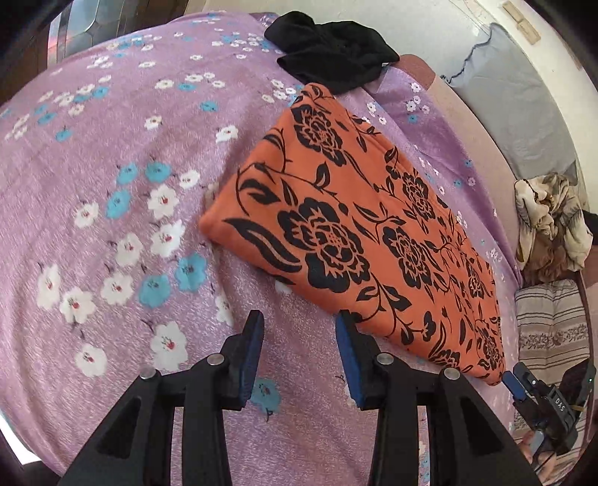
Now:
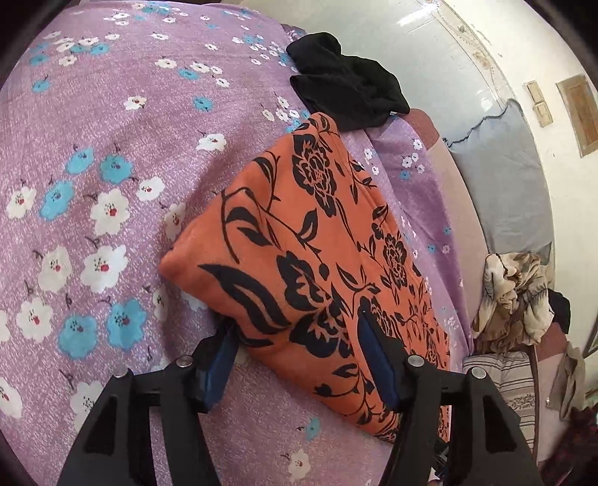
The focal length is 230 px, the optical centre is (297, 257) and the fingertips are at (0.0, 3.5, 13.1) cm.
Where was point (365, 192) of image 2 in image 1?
[372, 140]
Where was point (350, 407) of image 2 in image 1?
[386, 328]
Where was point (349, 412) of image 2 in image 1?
[387, 333]
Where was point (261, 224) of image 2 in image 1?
[272, 185]
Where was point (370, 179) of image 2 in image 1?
[373, 128]
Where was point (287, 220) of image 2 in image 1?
[302, 175]
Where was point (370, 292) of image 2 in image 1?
[394, 223]
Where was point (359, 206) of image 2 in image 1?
[369, 153]
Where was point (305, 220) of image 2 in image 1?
[318, 172]
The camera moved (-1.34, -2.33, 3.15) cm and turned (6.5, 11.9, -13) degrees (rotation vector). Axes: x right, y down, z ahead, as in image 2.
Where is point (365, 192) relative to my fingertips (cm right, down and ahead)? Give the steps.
Same point in image 1: (372, 140)
Lens distortion: too large to triangulate
Depth by eye ≈ 25.7 cm
Right of the camera ≈ 8.1 cm
Down from the camera ≈ -7.7 cm
Offset = (right, down, depth) − fingertips = (8.1, -7.7, 25.7) − (0.0, 3.5, 13.1) = (8.1, -11.2, 12.6) cm
Between the fingers? no
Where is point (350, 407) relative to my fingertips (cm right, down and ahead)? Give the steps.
Same point in image 1: (386, 328)
Lens distortion: too large to triangulate
Depth by eye ≈ 12.2 cm
Right of the camera ≈ 3.4 cm
Down from the camera ≈ 9.7 cm
Offset = (right, down, depth) − fingertips = (3.4, 9.7, 12.2) − (0.0, 3.5, 13.1) = (3.4, 6.2, -0.9) cm
Between the fingers? no
